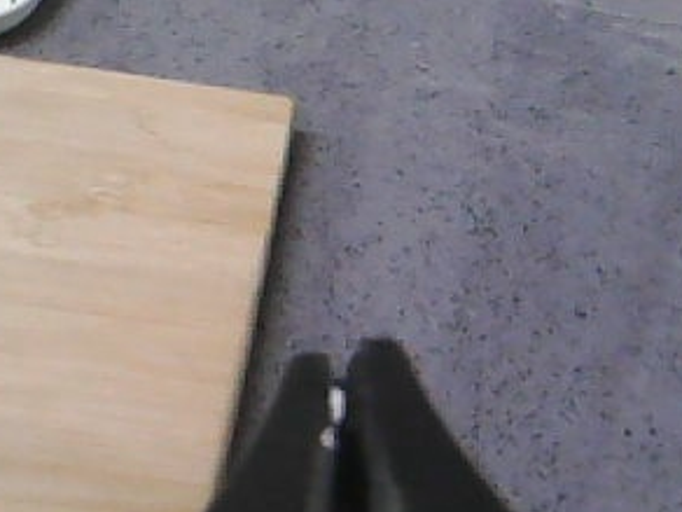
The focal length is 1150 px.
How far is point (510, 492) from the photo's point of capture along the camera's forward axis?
309mm

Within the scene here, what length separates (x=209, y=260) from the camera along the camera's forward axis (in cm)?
34.1

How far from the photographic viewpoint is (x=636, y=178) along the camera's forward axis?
44.1 cm

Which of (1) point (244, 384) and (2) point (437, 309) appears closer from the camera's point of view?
(1) point (244, 384)

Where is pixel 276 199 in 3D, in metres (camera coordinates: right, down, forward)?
(-0.021, -0.018, 0.373)

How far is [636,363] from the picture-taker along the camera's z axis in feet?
1.166

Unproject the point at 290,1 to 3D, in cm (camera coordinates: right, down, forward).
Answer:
(-2.4, -11.9, 53.0)

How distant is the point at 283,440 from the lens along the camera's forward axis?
0.095 m

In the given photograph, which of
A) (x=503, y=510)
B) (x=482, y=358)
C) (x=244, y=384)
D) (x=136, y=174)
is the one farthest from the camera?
(x=136, y=174)

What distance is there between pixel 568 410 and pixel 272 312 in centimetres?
9.1

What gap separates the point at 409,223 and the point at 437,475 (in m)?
0.310

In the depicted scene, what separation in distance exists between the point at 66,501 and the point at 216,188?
129mm

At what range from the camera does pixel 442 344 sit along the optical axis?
0.349 meters

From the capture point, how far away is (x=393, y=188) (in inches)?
16.28

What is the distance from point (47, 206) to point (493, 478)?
6.04 inches

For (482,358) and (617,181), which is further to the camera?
(617,181)

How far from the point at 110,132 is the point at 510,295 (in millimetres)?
144

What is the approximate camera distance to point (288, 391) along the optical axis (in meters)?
0.104

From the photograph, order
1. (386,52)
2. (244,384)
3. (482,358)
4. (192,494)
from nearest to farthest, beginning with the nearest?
(192,494) → (244,384) → (482,358) → (386,52)

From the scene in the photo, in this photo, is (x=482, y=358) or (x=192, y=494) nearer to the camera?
(x=192, y=494)

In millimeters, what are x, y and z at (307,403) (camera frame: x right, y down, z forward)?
(-3, 13, 102)

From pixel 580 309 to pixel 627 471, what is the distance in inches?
2.60

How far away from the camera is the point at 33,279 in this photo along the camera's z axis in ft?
1.064
